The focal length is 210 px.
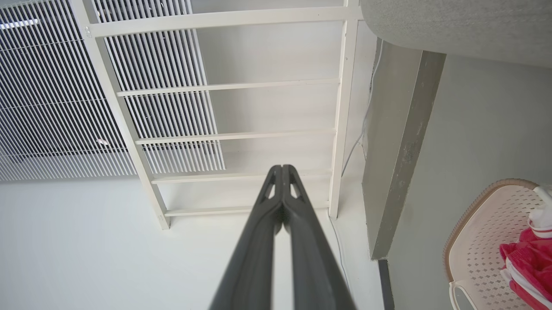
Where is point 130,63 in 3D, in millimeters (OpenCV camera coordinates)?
(-516, -319, 730)

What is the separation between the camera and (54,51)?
77.9cm

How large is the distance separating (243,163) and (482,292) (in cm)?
95.7

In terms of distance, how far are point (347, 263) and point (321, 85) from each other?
842 mm

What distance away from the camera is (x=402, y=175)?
76.2 centimetres

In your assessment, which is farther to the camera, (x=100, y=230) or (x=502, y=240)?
(x=100, y=230)

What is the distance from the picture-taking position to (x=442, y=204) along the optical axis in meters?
0.622

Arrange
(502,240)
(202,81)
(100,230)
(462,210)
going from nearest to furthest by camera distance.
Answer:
(502,240), (462,210), (202,81), (100,230)

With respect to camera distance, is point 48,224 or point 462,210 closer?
point 462,210

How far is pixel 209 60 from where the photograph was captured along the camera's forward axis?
2.983 ft

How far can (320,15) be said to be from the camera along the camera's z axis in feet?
2.133

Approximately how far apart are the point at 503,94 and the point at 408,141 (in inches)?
11.47

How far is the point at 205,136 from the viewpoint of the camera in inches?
33.30

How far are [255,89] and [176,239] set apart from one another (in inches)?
32.15

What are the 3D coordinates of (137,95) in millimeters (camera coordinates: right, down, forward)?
(-521, -216, 782)

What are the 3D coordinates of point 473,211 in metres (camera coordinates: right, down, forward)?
(0.357, 0.106, 0.370)

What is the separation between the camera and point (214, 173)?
0.980 metres

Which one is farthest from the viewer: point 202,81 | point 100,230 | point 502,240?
point 100,230

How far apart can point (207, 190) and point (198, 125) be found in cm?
38.3

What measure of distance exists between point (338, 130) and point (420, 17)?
0.607m

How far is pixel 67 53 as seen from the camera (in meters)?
0.784

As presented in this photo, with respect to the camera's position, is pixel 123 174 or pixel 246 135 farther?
pixel 123 174

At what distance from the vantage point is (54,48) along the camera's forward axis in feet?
2.529
